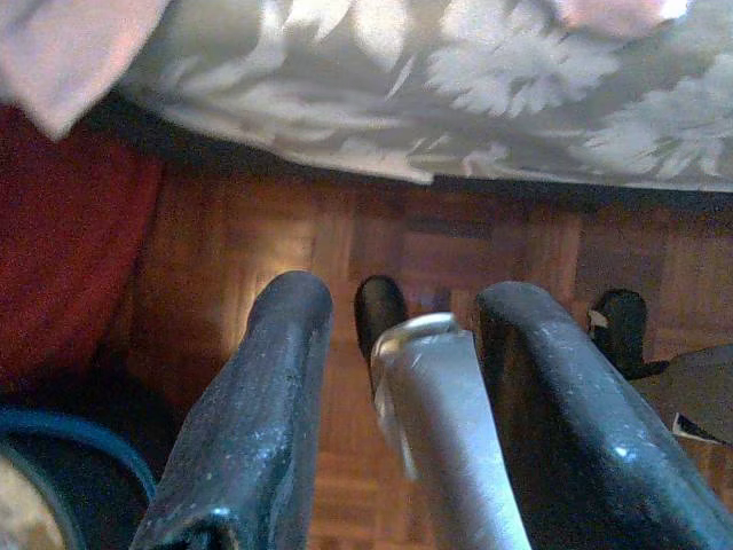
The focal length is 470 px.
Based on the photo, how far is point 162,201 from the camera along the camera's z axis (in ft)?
2.141

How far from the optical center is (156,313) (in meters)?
0.677

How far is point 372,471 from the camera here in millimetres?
688

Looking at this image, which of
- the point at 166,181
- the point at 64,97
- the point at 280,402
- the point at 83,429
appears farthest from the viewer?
the point at 166,181

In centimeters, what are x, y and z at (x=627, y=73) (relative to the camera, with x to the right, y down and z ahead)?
(14.8, -11.9, 26.8)

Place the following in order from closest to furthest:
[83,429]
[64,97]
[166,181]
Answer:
[64,97], [83,429], [166,181]

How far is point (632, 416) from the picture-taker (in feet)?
0.193

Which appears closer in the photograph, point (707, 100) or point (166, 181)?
point (707, 100)

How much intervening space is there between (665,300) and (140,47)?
710mm

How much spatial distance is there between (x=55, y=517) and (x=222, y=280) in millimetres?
366

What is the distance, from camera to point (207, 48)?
26.4 cm

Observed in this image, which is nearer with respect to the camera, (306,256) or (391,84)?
(391,84)

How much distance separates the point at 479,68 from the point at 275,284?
0.233 metres

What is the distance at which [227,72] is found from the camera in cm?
27.8

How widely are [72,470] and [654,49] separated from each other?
1.719 ft

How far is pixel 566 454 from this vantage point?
0.060 m

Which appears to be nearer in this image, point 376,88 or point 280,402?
point 280,402

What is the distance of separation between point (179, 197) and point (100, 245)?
137 millimetres

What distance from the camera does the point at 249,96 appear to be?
29.7 centimetres

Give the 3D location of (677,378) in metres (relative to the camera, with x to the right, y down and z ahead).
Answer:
(0.297, 0.100, 0.450)

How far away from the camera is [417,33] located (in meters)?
0.256

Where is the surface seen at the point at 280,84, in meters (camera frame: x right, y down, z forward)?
(-0.058, -0.120, 0.285)

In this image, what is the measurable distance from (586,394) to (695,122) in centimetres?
33.9
